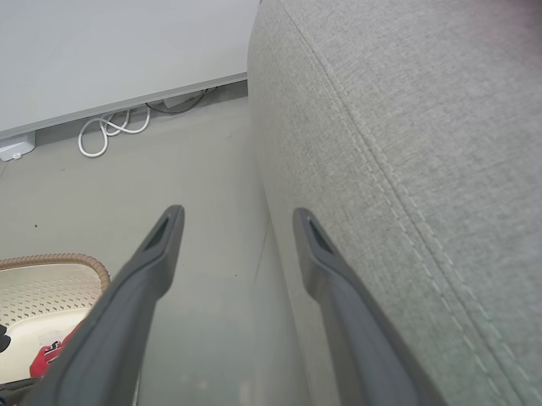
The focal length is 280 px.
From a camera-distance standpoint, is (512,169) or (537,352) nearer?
(537,352)

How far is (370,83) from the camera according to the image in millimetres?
162

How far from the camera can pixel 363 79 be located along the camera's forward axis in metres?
0.166

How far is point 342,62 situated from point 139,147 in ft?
1.968

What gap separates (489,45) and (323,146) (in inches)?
3.88

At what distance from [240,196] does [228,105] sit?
1.006ft

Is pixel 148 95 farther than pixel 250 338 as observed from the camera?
Yes

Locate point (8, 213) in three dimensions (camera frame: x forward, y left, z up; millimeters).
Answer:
(544, 591, -25)

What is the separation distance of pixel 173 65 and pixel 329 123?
0.578m

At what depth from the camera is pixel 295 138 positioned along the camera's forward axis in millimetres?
201

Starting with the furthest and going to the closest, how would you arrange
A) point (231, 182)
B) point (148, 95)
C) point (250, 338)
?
point (148, 95), point (231, 182), point (250, 338)

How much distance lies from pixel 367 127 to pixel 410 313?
0.300 ft

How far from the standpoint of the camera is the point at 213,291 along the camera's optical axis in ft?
1.443

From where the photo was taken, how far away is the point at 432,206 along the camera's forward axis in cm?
11.8

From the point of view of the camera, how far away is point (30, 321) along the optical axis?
1.283 ft

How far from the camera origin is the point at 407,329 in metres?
0.111

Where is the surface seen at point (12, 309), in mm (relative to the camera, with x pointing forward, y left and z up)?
(365, 391, -163)

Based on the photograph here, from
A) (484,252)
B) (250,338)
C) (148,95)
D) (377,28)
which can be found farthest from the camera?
(148,95)

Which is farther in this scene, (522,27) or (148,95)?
(148,95)

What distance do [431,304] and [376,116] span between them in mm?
94

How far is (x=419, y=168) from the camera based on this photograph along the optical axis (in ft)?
0.418

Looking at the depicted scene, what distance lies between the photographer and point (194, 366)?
0.379m

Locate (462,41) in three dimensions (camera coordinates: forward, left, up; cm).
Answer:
(15.6, -10.4, 8.8)
